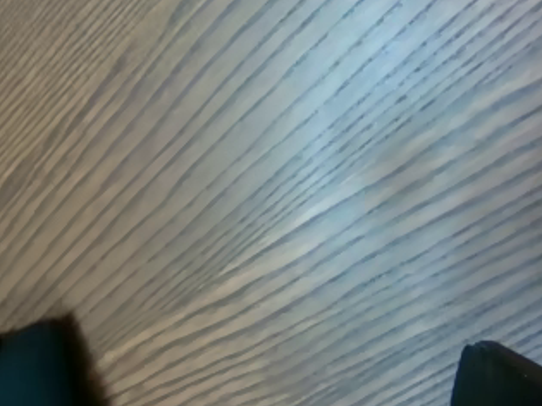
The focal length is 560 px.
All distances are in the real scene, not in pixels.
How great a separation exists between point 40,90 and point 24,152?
39mm

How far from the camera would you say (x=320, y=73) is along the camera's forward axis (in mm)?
248

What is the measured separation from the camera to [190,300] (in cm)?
29.2

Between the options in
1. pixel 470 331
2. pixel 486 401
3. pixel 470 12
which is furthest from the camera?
pixel 470 331

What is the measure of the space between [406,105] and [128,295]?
0.176m

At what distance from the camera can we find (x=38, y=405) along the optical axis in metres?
0.308

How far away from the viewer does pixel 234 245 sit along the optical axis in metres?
0.278

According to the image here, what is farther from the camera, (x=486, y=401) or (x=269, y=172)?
(x=269, y=172)

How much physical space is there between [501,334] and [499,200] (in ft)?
0.184

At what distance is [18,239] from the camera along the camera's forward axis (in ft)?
1.065

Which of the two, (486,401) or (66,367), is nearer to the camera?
(486,401)

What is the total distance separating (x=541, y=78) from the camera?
0.223 meters

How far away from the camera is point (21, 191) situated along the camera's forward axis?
1.039 feet

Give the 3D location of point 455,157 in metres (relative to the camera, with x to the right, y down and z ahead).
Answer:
(0.074, -0.019, 0.238)

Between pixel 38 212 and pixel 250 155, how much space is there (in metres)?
0.139

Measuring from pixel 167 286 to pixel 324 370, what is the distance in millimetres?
89

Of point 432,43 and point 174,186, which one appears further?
point 174,186

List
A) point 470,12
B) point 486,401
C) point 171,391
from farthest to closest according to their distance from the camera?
point 171,391 > point 470,12 > point 486,401

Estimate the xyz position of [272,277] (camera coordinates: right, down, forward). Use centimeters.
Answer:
(0.0, 3.6, 27.5)

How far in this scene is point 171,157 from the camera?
280 mm

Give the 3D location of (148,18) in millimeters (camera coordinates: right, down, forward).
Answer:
(-61, -93, 269)

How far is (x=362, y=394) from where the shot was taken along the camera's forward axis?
0.890 ft
